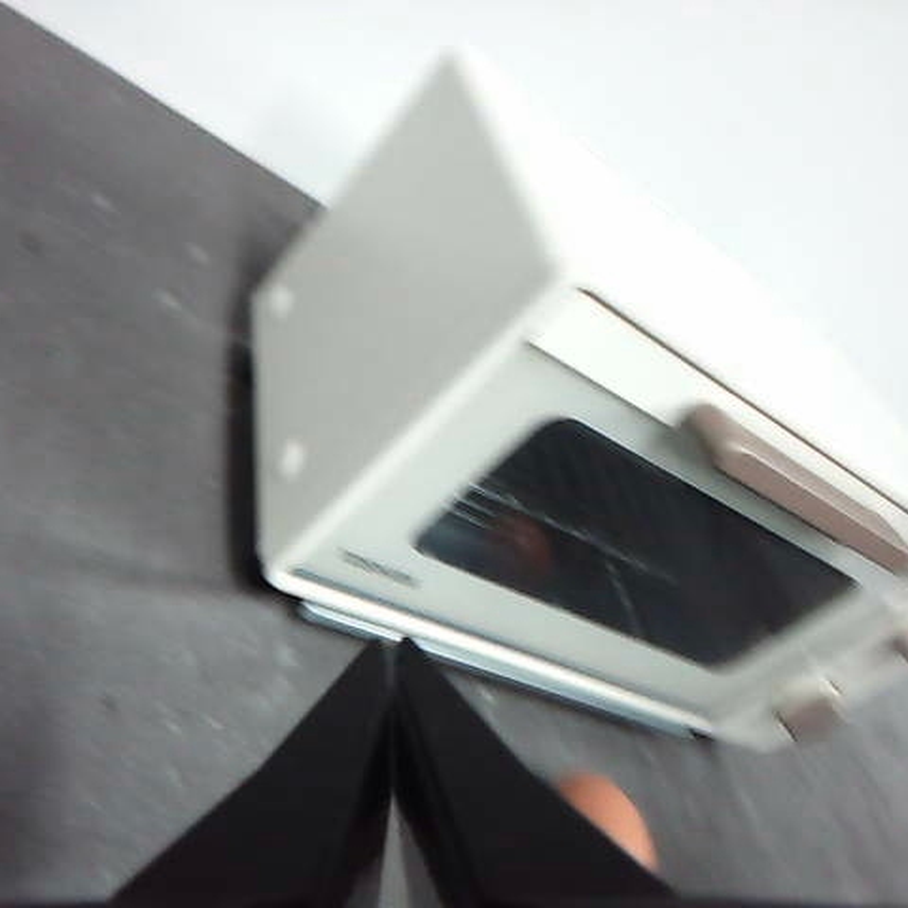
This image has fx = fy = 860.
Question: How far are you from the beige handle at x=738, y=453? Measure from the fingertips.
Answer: Something like 20.5 centimeters.

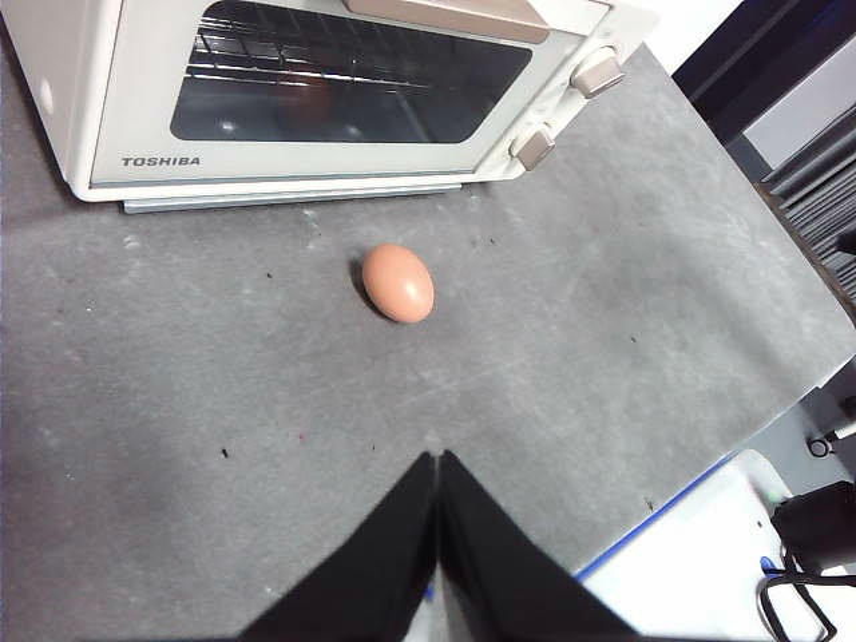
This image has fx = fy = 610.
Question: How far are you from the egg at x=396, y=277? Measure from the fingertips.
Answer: Something like 29.5 centimeters.

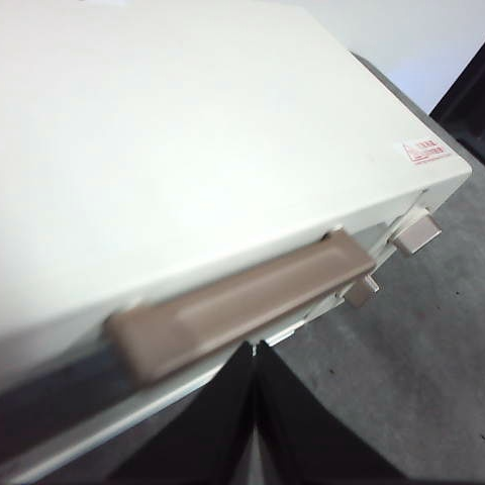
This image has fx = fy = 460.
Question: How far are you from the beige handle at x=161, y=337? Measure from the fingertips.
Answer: Something like 4.9 centimeters.

